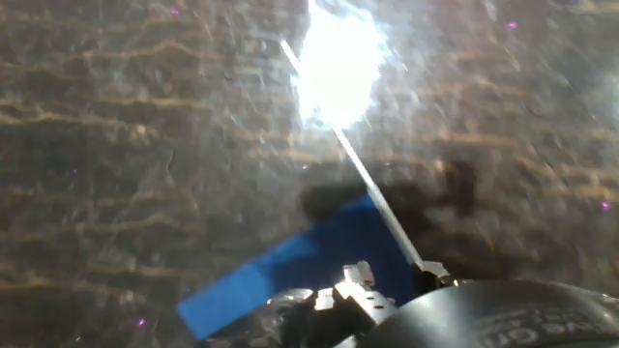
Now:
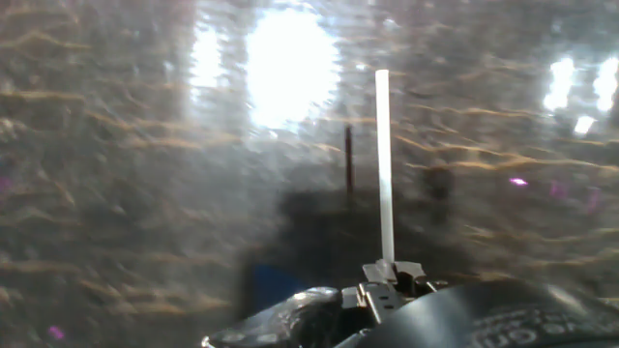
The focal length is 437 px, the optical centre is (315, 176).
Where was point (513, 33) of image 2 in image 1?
out of view
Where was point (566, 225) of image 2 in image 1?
out of view
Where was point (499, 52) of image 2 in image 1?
out of view
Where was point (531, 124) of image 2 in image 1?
out of view
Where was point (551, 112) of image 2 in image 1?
out of view
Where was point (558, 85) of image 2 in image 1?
out of view
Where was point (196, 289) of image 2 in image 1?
out of view
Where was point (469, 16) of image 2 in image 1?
out of view
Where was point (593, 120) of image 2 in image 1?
out of view
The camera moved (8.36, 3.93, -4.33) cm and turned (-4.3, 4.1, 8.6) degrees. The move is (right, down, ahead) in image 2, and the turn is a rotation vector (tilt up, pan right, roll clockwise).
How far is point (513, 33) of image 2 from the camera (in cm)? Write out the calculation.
In image 1: out of view, so can't triangulate
Depth by eye ≈ 36.9 cm
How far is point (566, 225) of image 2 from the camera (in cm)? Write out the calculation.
In image 1: out of view, so can't triangulate
Depth by eye ≈ 39.6 cm
